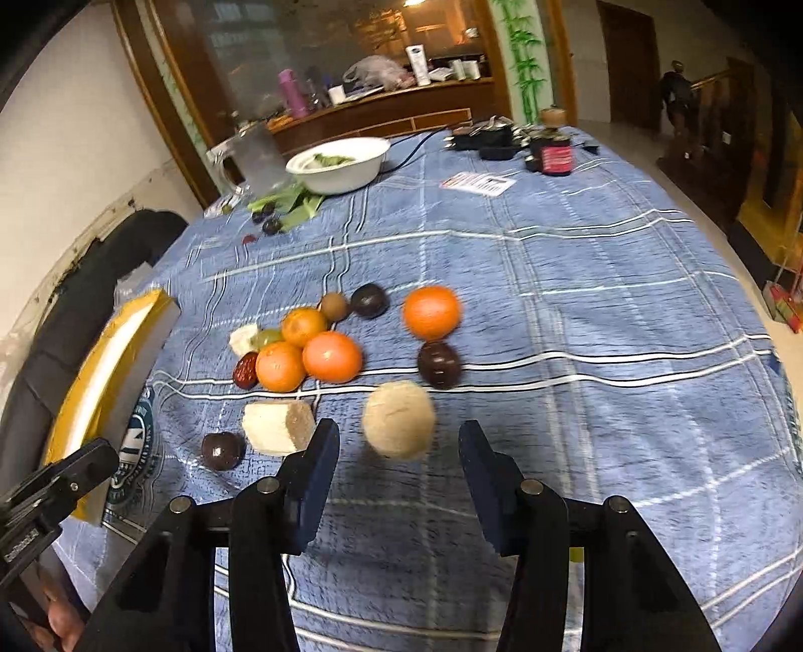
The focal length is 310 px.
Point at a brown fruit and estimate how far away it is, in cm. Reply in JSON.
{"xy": [244, 376], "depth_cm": 20.5}
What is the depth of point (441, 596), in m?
0.10
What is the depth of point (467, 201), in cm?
30.1
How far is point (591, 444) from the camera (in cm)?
12.7
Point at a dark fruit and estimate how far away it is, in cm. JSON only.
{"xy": [439, 363], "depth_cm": 16.3}
